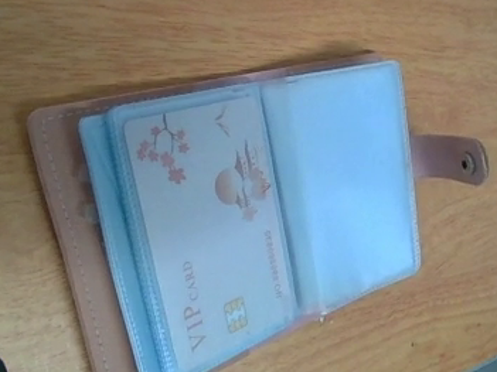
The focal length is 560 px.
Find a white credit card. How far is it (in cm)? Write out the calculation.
Location: (201, 161)
Edge pixels: (189, 108), (242, 350)
Size in pixels = sqrt((242 - 189)**2 + (350 - 108)**2) = 248 px
Physical size ~ 8.8 cm
Distance = focal length * physical size / size in pixels = 560 * 8.8 / 248 = 19.9 cm
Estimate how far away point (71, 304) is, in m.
0.173
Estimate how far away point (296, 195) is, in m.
0.214
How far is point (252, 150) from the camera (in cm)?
20.0
